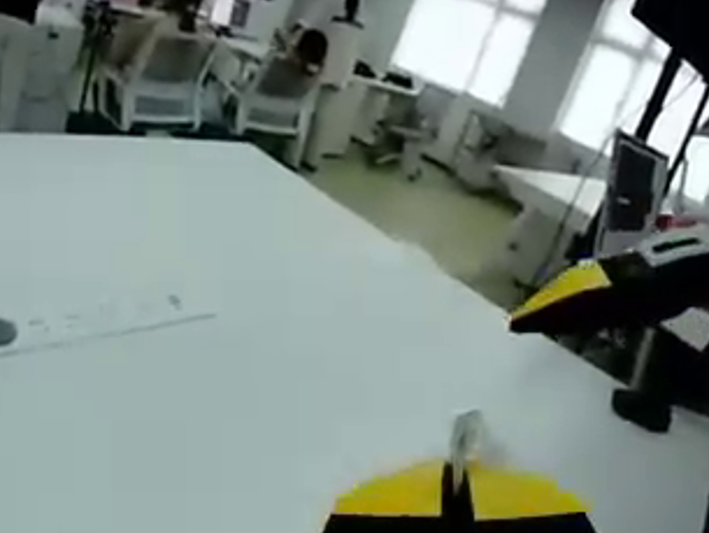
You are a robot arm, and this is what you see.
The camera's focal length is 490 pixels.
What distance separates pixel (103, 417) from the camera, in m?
0.363 metres.
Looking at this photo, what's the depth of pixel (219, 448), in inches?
Approximately 15.1 inches.
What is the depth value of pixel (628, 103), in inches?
157.1 inches.
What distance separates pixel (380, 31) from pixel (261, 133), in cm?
approx 315.9 centimetres
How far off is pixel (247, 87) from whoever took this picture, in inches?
109.1 inches, roughly.
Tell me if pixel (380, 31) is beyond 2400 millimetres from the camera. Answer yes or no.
yes
